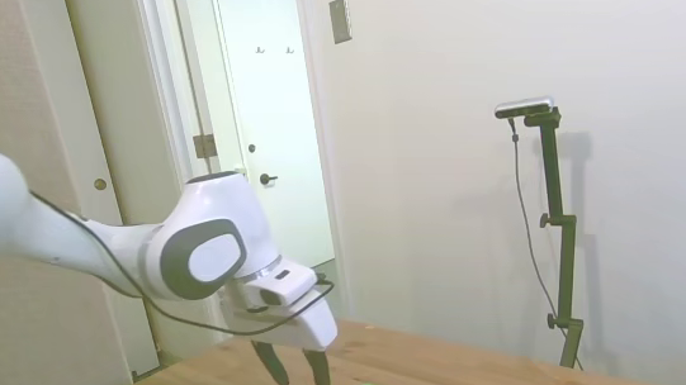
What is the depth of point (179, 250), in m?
0.554
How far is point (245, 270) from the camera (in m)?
0.645
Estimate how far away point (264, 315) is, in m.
0.707
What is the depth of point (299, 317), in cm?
64.6
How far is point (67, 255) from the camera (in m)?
0.568
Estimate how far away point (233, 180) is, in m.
0.625
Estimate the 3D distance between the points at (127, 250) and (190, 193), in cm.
10.2
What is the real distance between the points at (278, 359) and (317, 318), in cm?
16.8
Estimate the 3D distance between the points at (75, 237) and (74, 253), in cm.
1.9
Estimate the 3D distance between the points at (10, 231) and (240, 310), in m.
0.342
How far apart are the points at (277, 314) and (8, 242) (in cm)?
32.7
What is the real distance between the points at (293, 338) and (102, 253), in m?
0.263
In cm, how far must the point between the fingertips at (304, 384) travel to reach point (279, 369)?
4.8
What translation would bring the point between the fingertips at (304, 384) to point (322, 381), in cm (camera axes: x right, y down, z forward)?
3.1, -1.5, -4.3
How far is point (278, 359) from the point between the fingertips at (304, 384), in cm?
5.7
